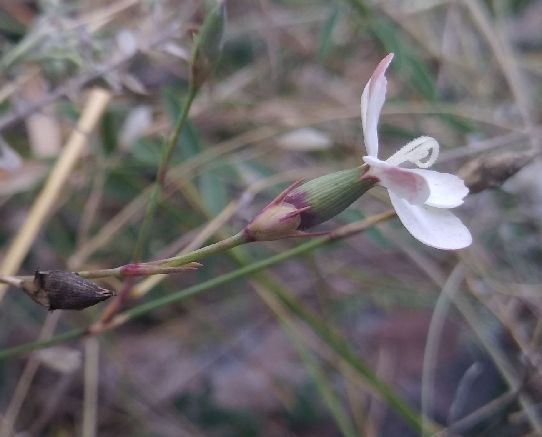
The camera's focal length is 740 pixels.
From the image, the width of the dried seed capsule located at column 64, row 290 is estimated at 0.4 centimeters.
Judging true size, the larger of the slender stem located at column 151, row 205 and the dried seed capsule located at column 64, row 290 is the slender stem.
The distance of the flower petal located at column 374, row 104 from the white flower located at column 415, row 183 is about 1.1 centimeters.
